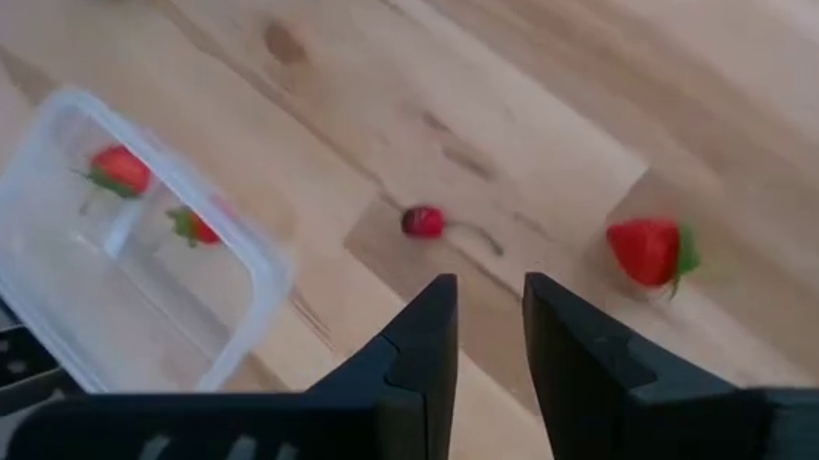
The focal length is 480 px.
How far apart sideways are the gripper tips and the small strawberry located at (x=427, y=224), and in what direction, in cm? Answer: Best guess: 2.3 centimetres left.
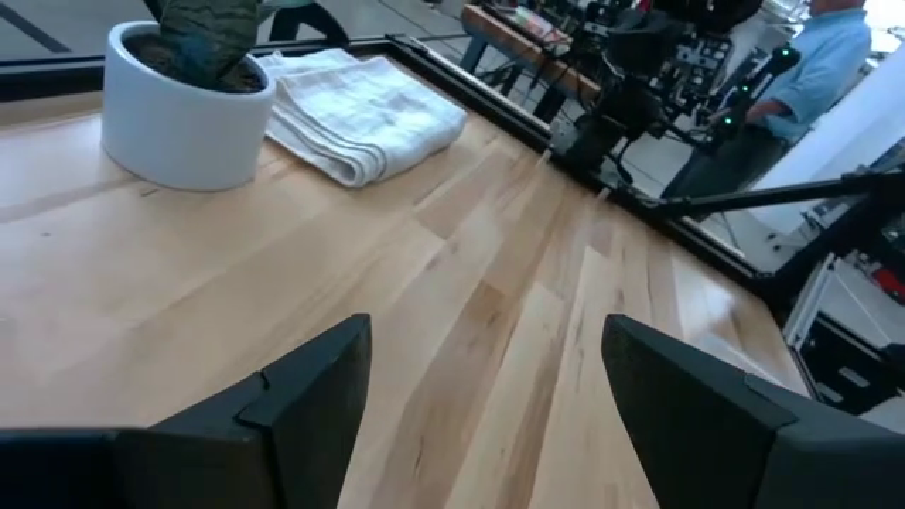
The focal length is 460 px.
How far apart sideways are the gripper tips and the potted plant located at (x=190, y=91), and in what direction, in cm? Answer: Best guess: 16.8 centimetres left.
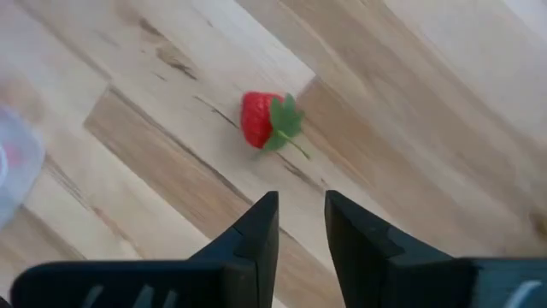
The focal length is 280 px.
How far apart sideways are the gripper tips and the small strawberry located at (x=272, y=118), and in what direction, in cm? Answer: Best guess: 1.5 centimetres left.
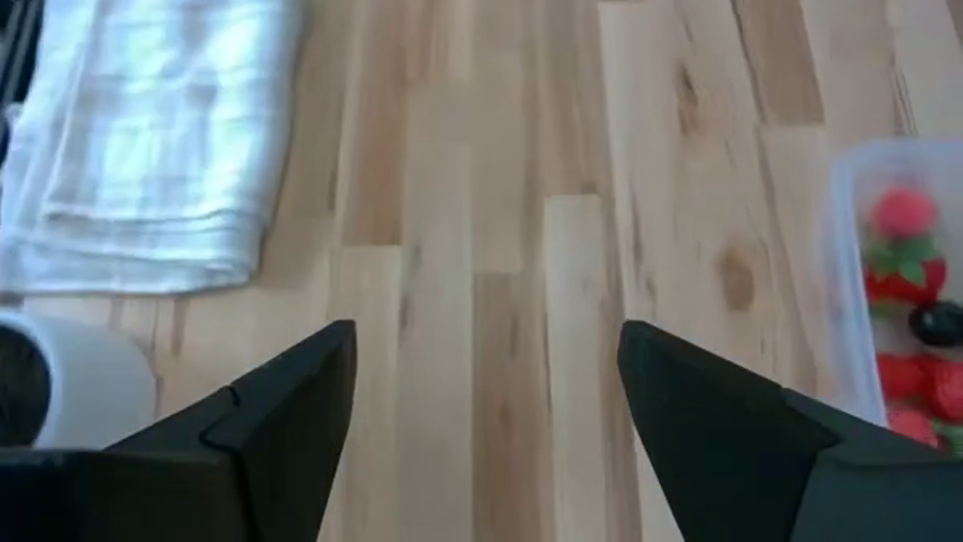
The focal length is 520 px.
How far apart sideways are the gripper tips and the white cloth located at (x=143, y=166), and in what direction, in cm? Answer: Best guess: 20.9 centimetres left.
